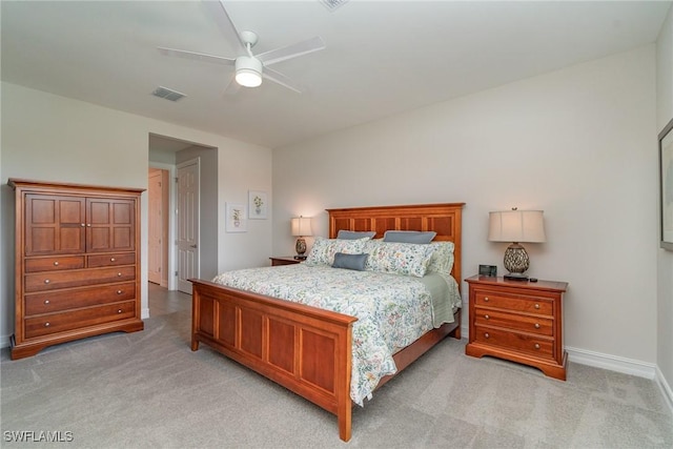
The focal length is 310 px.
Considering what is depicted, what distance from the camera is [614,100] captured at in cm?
273

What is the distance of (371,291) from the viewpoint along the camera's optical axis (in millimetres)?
2320

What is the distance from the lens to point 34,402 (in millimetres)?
2193

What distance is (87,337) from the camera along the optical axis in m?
3.39

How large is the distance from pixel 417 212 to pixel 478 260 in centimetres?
88

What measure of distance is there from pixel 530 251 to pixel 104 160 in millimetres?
5070

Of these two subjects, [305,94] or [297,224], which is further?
[297,224]

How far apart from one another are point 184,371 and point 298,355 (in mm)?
1212

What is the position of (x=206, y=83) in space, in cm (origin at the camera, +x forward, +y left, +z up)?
(325, 135, 147)

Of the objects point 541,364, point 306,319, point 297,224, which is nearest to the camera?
point 306,319

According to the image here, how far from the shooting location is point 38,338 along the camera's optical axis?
3.03 metres

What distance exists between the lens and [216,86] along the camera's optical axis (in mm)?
3322

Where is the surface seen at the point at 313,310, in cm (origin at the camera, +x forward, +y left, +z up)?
(202, 15, -56)

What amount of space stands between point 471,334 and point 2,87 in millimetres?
5408

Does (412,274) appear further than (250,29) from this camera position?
Yes

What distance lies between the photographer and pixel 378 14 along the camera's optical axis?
7.22ft

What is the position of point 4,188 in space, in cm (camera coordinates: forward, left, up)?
(328, 350, 38)

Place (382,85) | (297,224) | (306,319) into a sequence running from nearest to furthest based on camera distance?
(306,319) → (382,85) → (297,224)

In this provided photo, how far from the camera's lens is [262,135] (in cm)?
504

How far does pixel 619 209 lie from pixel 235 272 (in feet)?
11.6

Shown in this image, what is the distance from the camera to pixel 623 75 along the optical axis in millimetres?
2691

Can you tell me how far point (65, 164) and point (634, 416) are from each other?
225 inches

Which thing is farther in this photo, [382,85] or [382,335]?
[382,85]
